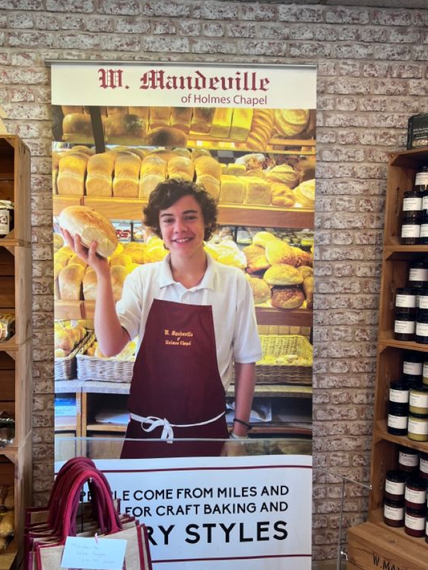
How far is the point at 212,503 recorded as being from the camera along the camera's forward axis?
2.46 metres

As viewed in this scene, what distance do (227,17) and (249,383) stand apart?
158 centimetres

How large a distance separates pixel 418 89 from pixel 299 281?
3.32 ft

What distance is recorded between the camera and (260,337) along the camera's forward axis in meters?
2.48

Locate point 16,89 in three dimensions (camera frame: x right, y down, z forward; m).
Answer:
(-0.83, -0.82, 2.37)

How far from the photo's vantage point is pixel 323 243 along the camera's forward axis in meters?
2.57

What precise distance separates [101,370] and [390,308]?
49.7 inches

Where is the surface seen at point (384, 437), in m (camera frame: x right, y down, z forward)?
(0.72, 0.65, 2.43)

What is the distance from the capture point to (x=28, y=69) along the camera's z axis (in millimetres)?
2368

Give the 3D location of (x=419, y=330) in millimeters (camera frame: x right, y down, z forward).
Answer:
(829, 183, 2322)

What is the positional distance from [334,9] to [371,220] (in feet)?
3.05

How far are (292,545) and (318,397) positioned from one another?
0.65 m

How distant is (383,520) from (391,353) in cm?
72

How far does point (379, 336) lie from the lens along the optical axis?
8.07 ft

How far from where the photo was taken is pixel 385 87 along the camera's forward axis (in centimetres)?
257

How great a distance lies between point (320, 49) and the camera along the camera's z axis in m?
2.52

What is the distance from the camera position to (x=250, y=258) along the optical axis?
246 cm

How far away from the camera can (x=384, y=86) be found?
8.42 feet
